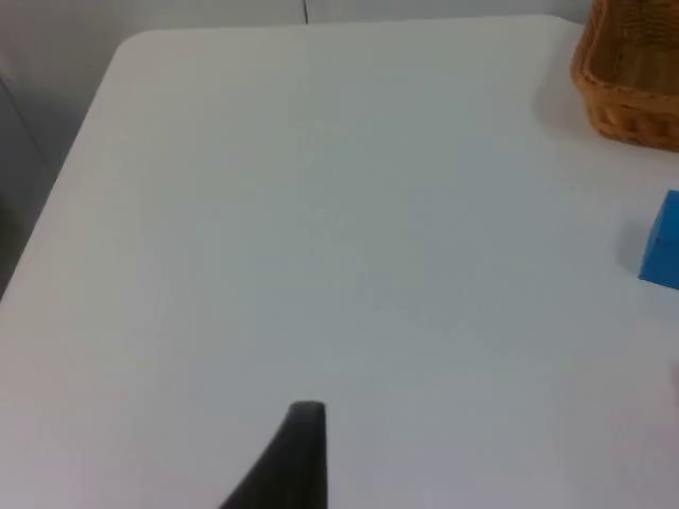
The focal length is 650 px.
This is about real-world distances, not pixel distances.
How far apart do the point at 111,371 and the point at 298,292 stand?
0.471 ft

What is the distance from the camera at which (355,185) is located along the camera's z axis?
0.566 metres

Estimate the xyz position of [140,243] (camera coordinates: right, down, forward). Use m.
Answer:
(-0.167, -0.019, 0.538)

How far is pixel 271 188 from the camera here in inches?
22.45

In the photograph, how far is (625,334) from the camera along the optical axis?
0.453 m

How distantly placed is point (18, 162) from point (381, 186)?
0.530 metres

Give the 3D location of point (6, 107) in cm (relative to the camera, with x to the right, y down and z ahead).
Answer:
(-41.3, -19.6, 80.7)

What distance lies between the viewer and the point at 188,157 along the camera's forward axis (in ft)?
1.980

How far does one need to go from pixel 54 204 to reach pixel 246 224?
0.575ft

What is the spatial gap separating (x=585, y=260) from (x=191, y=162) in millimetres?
350

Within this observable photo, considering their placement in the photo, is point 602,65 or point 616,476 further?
point 602,65

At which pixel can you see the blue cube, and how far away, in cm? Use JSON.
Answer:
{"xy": [663, 242], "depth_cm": 44.7}

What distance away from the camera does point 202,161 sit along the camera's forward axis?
59.9 cm

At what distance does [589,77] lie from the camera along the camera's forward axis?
52.9 centimetres

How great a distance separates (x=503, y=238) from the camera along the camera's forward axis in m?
0.516

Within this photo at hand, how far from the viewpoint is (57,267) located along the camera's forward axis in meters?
0.526

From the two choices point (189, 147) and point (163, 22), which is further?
point (163, 22)

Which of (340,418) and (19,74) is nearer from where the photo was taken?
(340,418)
